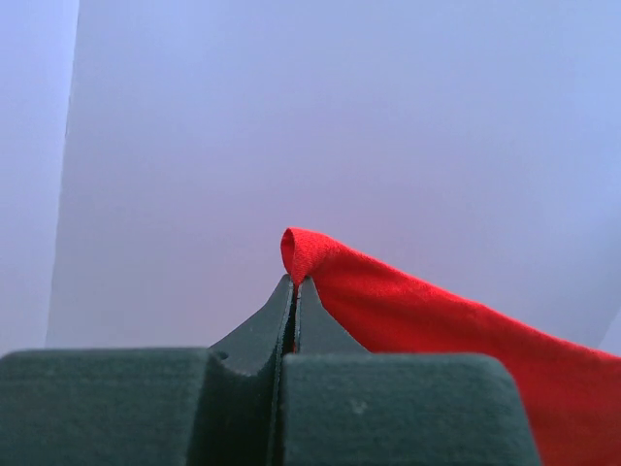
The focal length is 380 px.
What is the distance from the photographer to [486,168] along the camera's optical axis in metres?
0.702

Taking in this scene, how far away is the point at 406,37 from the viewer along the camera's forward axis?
1.947 feet

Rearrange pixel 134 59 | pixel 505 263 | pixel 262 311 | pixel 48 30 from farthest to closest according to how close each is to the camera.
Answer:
1. pixel 505 263
2. pixel 134 59
3. pixel 48 30
4. pixel 262 311

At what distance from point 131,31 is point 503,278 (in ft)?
2.644

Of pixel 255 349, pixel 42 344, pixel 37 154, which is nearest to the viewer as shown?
pixel 255 349

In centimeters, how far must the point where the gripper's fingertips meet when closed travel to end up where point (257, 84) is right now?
51.5

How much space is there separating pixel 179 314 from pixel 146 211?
0.204 metres

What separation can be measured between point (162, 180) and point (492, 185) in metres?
0.595

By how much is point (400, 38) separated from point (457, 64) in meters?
0.109

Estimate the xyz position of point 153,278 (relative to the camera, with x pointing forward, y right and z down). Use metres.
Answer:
(0.676, -0.284, 0.072)

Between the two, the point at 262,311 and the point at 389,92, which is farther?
the point at 389,92

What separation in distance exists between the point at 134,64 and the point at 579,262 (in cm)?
93.6

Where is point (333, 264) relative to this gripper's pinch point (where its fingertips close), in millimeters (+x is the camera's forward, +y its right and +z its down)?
(1, 14, -8)

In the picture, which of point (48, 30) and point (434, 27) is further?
point (434, 27)

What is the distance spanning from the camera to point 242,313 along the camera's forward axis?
0.729m

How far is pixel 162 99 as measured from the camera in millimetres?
575

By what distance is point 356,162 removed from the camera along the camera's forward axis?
25.94 inches

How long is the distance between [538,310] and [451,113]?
50.1 cm

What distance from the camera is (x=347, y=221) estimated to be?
697 millimetres

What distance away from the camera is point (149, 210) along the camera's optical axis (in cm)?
63.3

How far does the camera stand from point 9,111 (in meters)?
0.429

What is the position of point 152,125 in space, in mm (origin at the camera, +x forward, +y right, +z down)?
(587, -249, -174)

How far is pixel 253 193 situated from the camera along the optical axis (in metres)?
0.651

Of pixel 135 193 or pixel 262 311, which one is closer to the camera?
pixel 262 311

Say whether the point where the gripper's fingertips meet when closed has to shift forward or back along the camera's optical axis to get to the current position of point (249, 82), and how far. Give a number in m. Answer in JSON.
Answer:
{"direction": "forward", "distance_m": 0.436}

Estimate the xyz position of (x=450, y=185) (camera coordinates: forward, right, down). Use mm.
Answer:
(704, 256, -96)

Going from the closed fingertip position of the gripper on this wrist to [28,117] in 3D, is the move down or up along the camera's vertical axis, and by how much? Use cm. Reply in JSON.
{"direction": "up", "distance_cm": 16.8}
